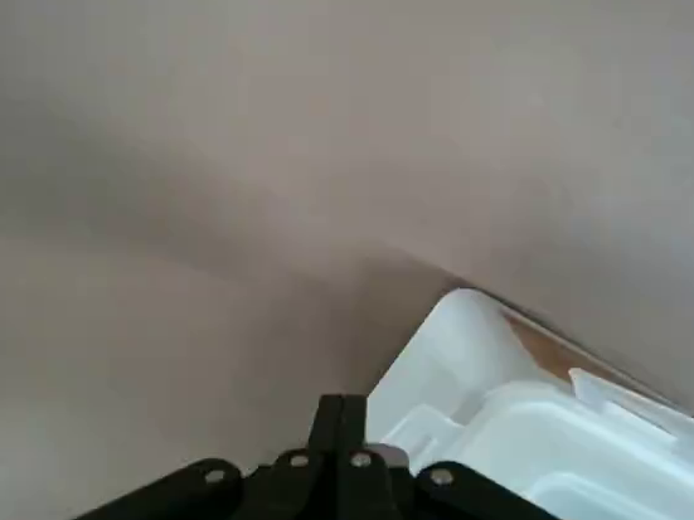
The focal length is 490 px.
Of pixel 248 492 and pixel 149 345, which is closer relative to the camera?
pixel 248 492

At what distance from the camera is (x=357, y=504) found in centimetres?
8.9

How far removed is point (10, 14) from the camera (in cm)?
22.5

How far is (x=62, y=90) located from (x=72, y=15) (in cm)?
3.4

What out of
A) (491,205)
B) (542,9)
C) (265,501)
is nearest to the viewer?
(265,501)

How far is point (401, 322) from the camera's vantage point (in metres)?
0.28

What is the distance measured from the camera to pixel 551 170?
0.828 feet

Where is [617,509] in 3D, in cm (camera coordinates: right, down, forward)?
(9.1, 8.4, 15.8)

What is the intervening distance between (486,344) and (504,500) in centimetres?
12.2

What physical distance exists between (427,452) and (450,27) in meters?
0.19

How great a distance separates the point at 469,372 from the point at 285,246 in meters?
0.12

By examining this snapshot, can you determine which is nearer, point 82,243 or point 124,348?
point 82,243

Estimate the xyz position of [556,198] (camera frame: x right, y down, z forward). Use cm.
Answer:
(11.3, -3.3, 25.8)

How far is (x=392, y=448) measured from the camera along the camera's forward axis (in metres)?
0.14

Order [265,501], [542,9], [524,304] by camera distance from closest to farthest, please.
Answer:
[265,501]
[542,9]
[524,304]

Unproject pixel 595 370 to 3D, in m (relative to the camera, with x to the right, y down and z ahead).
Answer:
(0.145, 0.065, 0.277)

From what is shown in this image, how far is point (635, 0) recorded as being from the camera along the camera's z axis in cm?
22.2

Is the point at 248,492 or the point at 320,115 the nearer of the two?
the point at 248,492

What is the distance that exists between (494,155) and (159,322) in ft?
0.68

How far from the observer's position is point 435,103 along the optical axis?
0.24 metres

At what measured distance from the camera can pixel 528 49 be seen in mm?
231

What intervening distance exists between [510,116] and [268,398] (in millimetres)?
214

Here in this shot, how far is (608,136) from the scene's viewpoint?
0.807 ft
